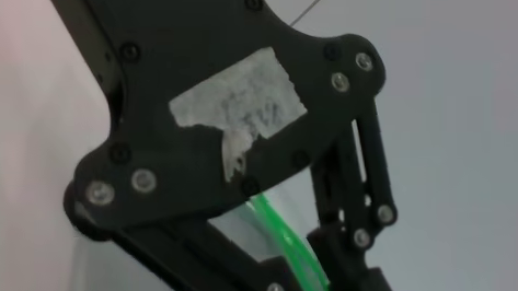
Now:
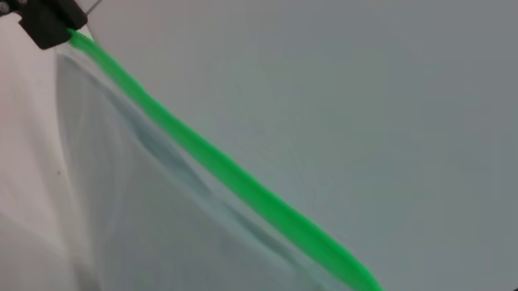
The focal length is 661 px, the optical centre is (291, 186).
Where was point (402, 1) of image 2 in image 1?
out of view
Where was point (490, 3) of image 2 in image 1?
out of view
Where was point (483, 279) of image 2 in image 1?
out of view
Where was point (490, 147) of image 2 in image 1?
out of view
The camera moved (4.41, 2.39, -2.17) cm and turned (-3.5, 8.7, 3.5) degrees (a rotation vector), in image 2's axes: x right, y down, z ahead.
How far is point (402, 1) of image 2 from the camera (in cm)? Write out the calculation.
In image 1: out of view, so can't triangulate
Estimated depth ≈ 44.9 cm
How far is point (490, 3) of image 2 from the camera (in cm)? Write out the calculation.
In image 1: out of view, so can't triangulate
Estimated depth ≈ 41.5 cm
